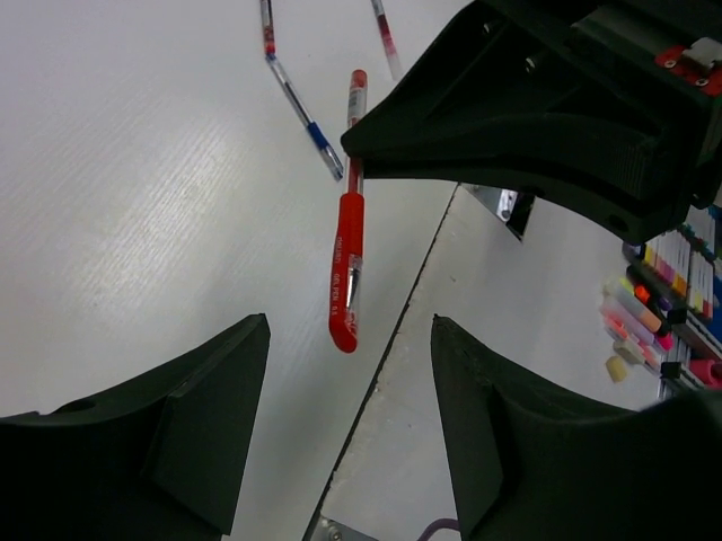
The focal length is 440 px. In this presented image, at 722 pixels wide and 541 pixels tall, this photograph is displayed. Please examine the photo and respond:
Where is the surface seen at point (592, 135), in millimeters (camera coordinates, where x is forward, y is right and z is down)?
(126, 66, -39)

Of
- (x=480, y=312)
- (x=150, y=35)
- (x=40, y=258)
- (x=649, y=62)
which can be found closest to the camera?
(x=649, y=62)

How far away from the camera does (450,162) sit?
0.574 feet

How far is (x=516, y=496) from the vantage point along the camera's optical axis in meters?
0.070

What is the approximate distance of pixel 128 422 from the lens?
0.065 metres

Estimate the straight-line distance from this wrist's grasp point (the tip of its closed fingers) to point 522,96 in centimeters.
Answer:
10.1

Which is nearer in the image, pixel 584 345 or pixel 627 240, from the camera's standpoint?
pixel 627 240

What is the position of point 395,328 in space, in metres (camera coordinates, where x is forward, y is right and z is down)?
(0.484, 0.033, 0.063)

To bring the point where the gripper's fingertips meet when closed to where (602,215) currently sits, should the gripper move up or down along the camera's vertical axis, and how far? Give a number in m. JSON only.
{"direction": "up", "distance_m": 0.038}

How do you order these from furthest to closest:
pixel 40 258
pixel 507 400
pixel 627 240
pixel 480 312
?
1. pixel 480 312
2. pixel 40 258
3. pixel 627 240
4. pixel 507 400

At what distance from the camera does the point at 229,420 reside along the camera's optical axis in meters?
0.111

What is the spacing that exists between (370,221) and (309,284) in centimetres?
10.6

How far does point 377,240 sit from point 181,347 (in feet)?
0.753

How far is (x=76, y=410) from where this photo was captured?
0.236 feet

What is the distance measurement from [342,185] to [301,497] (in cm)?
31.0

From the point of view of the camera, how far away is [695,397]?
36mm

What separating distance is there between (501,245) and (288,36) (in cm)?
36.5

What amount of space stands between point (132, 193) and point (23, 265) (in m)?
0.095

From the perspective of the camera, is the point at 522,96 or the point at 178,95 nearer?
the point at 522,96

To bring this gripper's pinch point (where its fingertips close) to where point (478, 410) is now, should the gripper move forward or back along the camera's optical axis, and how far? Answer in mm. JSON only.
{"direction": "back", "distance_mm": 60}

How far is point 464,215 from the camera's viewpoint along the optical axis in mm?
567

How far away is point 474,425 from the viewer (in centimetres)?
9.3

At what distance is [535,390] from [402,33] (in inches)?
23.30

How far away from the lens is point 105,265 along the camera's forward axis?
348mm

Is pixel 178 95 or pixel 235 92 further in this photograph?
pixel 235 92

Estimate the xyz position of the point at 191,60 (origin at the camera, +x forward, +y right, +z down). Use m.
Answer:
(0.415, -0.165, -0.200)

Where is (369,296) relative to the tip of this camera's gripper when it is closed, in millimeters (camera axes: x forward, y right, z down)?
(322, 11, 9)
